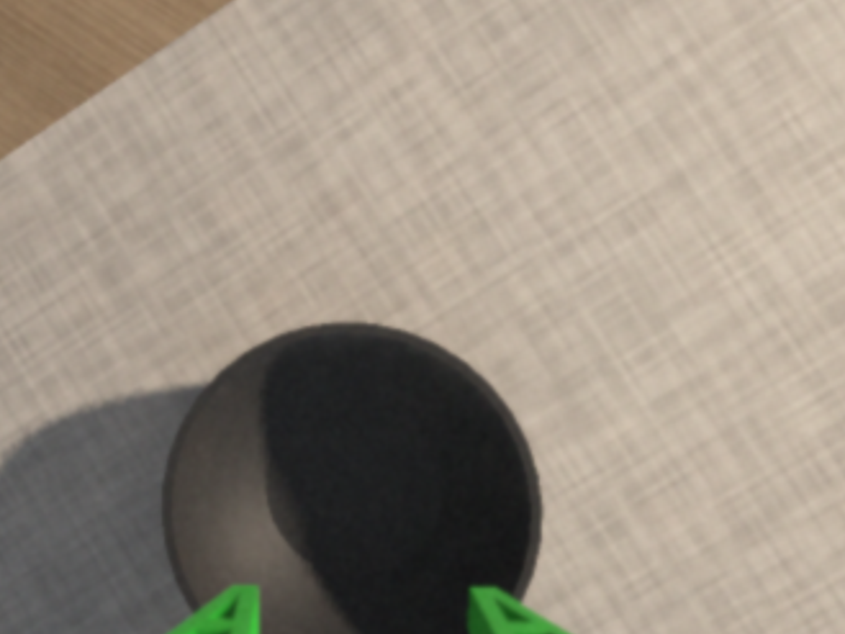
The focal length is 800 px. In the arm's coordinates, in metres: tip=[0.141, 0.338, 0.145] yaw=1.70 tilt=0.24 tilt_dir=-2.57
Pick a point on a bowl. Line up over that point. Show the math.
Bowl: pixel (353, 506)
Going straight down, the gripper lands at: (376, 481)
Offset right in the picture ≈ -0.007 m
Offset up in the picture ≈ -0.008 m
Picture right, in the arm's axes = (cos(yaw), sin(yaw)) = (cos(1.70), sin(1.70)) = (-0.129, 0.992)
Picture up, in the arm's axes = (-sin(yaw), cos(yaw)) = (-0.992, -0.129)
Move = offset right × picture right + offset up × picture up = -0.007 × (-0.129, 0.992) + (-0.008) × (-0.992, -0.129) = (0.009, -0.006) m
Target = tip + move = (0.141, 0.338) + (0.009, -0.006) = (0.150, 0.332) m
Length of the move = √(0.009² + (-0.006)²) = 0.011 m
Lined up before the move (within 0.02 m)? 0.011 < 0.02, so yes
